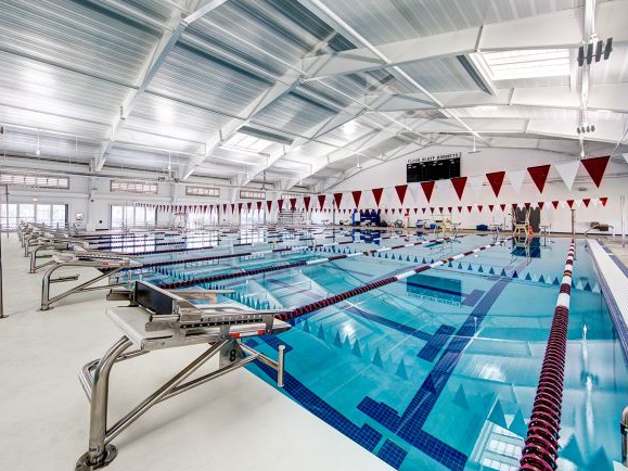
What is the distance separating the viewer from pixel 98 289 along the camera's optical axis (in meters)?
3.31

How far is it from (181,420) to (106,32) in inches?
313

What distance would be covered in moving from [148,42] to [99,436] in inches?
316

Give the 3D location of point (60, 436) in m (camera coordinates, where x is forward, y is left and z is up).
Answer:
(1.23, 1.01, -0.80)

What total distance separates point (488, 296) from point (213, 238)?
38.0 feet

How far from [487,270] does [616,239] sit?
37.1 feet

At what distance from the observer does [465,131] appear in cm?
1325

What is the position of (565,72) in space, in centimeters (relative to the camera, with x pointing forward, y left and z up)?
(664, -570, 370)

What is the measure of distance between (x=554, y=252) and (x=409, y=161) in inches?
514

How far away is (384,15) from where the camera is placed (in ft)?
17.6

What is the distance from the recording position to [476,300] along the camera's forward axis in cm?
416

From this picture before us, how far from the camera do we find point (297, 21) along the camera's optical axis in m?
6.12

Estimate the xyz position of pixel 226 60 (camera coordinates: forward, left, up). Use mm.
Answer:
(7310, 2154, 4318)

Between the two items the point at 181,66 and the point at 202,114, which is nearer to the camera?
the point at 181,66

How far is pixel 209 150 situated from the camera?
12.9m

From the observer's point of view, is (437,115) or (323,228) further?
(323,228)

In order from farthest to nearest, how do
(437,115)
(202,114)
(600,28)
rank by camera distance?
1. (437,115)
2. (202,114)
3. (600,28)

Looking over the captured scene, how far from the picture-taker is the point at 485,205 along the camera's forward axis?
1735cm

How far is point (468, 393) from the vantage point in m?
2.05

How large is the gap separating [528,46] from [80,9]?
8099 mm

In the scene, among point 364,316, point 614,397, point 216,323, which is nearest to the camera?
point 216,323

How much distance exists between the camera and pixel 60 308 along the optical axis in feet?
9.35

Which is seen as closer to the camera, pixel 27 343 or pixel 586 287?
pixel 27 343
